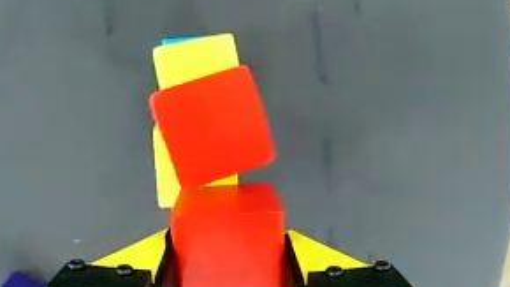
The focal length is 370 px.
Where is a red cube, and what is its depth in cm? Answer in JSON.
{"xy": [225, 228], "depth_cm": 9.0}
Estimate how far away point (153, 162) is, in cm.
21.5
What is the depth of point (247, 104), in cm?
10.8
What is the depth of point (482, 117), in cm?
26.5
